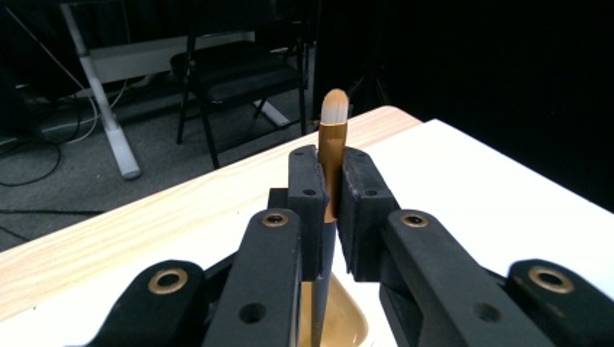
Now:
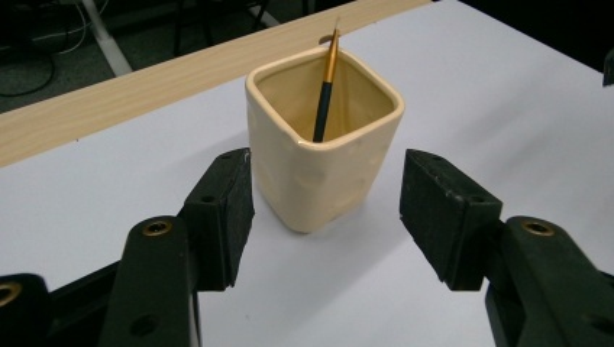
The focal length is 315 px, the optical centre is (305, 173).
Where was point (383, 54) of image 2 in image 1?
hidden
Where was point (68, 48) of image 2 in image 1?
[77, 137]
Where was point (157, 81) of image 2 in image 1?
[137, 221]
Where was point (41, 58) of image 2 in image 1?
[50, 148]
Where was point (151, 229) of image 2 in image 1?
on the gripper
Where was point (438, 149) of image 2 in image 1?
hidden
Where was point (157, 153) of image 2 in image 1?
hidden
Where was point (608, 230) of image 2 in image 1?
out of view
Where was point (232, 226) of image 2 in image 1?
on the gripper
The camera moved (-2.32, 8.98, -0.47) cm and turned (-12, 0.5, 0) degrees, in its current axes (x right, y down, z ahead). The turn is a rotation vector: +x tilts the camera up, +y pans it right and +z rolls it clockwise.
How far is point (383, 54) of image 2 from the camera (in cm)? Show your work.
Match in image 1: hidden, so can't triangulate
Estimated depth ≈ 41.4 cm
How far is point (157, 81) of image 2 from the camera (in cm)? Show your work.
Match in image 1: (137, 221)
Lens distortion: small
Corrected for the turn = (137, 221) rotated by (12, -0.5, 0) degrees = (135, 155)
Shift in y = 155 − 81 = 74 px
Pixels from centre = 155 − 173 = -18 px
Depth = (focal length × move down − pixels from centre × move ahead) ÷ shift = (315 × 8.98 − (-18) × (-0.47)) ÷ 74 = (2828.7 − 8.46) ÷ 74 = 2820.24 ÷ 74 = 38.1 cm
